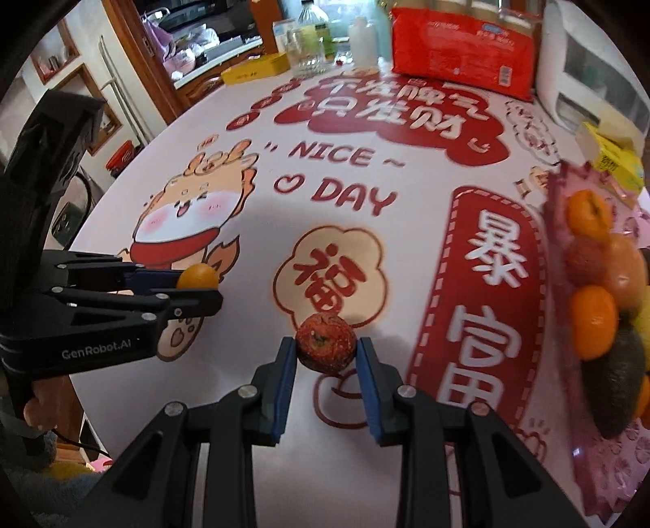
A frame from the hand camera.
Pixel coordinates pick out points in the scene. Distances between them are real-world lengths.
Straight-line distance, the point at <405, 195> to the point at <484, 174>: 97 mm.
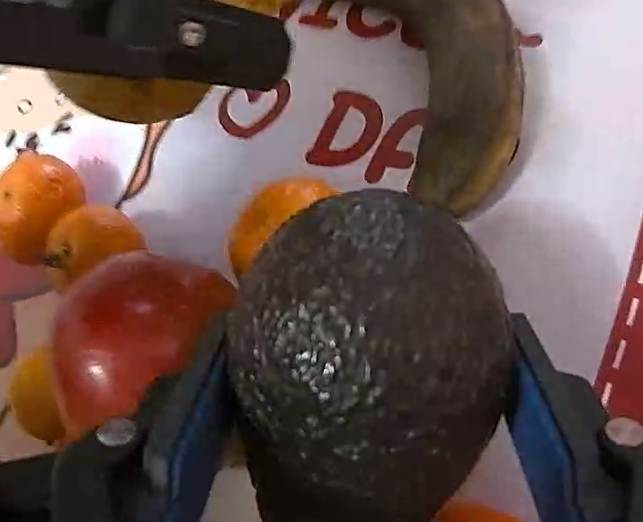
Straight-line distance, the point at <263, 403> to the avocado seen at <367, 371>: 19 mm.
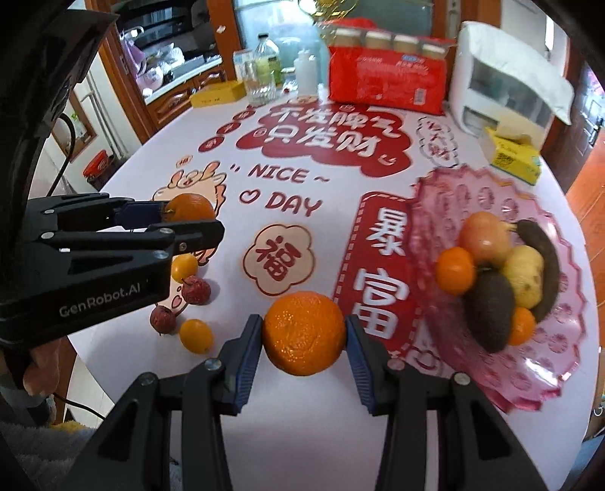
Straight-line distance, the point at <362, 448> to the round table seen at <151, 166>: 611 mm.
